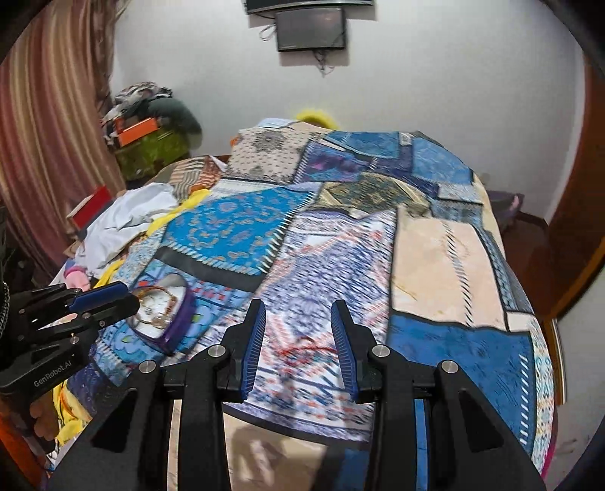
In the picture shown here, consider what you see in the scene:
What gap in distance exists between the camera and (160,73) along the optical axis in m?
1.205

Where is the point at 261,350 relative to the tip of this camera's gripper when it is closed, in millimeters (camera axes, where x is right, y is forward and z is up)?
(-31, 64, -53)

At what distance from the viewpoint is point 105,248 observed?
1.980 ft

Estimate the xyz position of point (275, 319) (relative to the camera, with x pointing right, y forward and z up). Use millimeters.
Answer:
(-19, 213, -66)

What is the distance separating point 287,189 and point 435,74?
1269mm

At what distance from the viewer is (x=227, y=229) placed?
14.83 inches

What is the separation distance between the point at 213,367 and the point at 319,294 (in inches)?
6.51

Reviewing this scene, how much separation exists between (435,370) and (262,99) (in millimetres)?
1627

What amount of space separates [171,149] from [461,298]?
1820mm

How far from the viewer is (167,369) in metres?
0.067

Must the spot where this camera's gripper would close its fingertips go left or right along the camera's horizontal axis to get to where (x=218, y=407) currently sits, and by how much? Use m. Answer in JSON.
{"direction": "left", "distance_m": 0.023}

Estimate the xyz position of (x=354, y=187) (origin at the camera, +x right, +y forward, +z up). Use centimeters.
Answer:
(12.6, 47.0, 13.1)

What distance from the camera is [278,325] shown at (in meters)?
0.209

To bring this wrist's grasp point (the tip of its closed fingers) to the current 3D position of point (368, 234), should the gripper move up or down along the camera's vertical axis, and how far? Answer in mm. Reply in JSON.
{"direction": "up", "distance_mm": 55}

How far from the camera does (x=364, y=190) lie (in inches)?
18.06

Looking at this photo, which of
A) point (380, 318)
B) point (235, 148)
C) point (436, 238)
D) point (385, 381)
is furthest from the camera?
point (235, 148)

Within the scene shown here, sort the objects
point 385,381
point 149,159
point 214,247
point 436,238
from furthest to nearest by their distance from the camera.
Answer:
point 149,159
point 214,247
point 436,238
point 385,381

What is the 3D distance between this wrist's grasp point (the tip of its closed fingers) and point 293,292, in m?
0.101

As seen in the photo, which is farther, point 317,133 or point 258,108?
point 258,108

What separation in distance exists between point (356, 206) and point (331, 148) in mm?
324

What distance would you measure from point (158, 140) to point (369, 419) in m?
1.758

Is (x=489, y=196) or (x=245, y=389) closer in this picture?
(x=245, y=389)

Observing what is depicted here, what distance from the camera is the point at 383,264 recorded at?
25.9 cm

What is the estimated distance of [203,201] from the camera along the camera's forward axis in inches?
23.68

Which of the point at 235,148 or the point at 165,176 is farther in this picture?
the point at 165,176

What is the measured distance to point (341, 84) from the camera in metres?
1.115

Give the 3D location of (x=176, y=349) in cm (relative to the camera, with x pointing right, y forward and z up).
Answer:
(-13.7, 22.7, -11.5)
